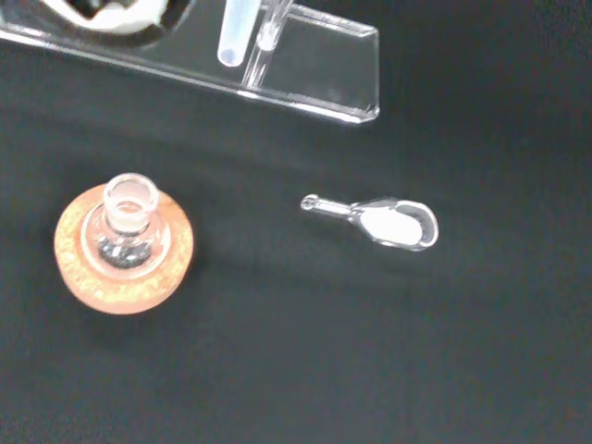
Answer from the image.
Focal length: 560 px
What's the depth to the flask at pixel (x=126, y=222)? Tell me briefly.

Looks like 30cm.

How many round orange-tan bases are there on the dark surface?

There is one.

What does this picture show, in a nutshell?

It shows a few pieces of clear labware-like items, some holding white material, on a dark surface.

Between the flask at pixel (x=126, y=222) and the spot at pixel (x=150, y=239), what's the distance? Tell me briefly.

Estimated: 4cm.

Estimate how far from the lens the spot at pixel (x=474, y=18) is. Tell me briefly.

About 56cm.

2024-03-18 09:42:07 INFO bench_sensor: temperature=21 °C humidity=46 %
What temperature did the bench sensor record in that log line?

21 °C

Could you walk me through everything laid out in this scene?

On a dark surface, a small clear glass vessel with an open neck sits on a round, orange-tan base at the left. To the right lies a clear scoop-like piece with a narrow handle and something white in it. At the top, partly out of view, is a clear tray holding a pale bluish tube and a dark round item with something white inside.

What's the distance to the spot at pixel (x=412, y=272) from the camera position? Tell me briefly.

I'd estimate 43cm.

